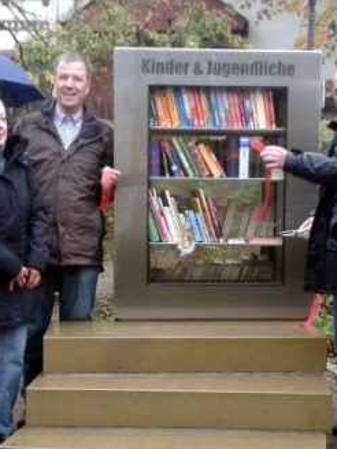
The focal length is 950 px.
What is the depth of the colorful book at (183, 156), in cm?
577.7
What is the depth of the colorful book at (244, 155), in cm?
579.7
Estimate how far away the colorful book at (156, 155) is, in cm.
573.0
